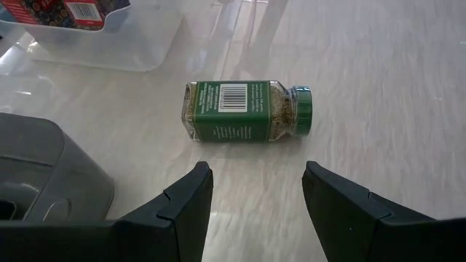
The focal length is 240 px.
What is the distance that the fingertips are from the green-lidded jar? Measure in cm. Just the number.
8.9
